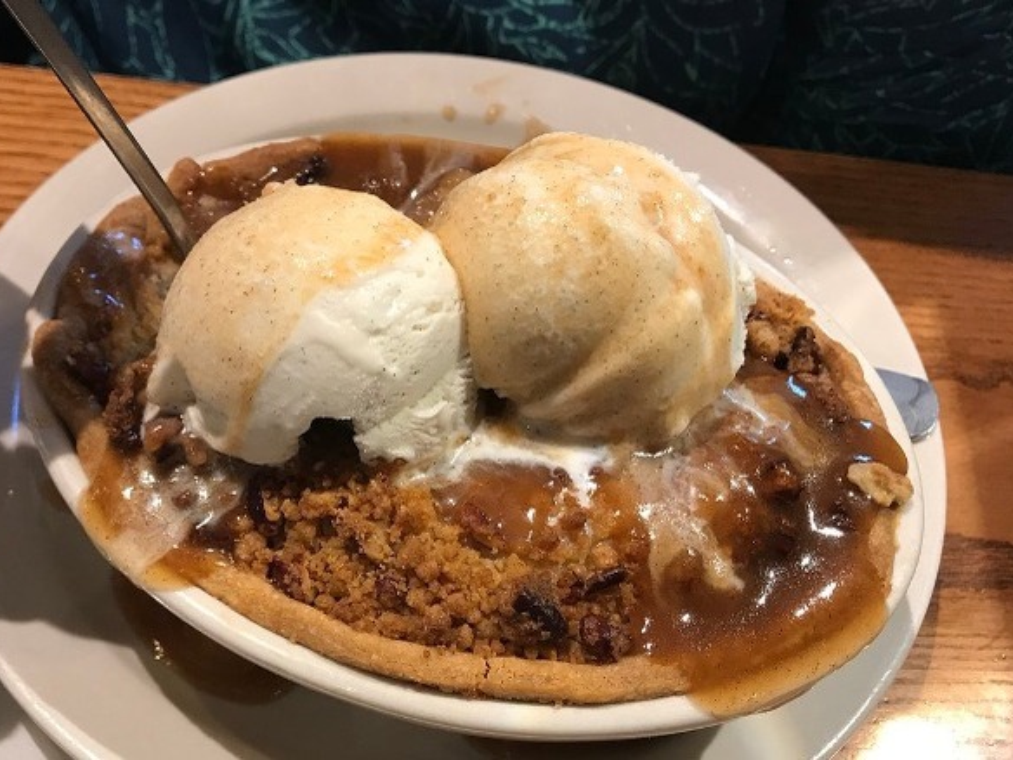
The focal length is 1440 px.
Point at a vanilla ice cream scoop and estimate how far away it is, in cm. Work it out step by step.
Pixel: (595, 287)
Edge pixels: (495, 169), (696, 412)
Apparent span = sqrt((696 - 495)^2 + (412 - 169)^2) = 315 px
True span: about 6.4 cm
Depth = focal length * true span / apparent span = 1440 * 6.4 / 315 = 29.3 cm
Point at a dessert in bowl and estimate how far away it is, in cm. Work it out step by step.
Pixel: (479, 434)
Edge pixels: (35, 323), (916, 545)
Apparent span = sqrt((916 - 35)^2 + (545 - 323)^2) = 909 px
True span: about 18.6 cm
Depth = focal length * true span / apparent span = 1440 * 18.6 / 909 = 29.5 cm
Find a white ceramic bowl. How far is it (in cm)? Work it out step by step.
Pixel: (411, 694)
Edge pixels: (65, 500), (897, 604)
Apparent span = sqrt((897 - 65)^2 + (604 - 500)^2) = 838 px
True span: about 16.6 cm
Depth = focal length * true span / apparent span = 1440 * 16.6 / 838 = 28.5 cm
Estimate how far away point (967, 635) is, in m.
0.348
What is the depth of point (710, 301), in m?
0.299
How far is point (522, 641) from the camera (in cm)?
28.7
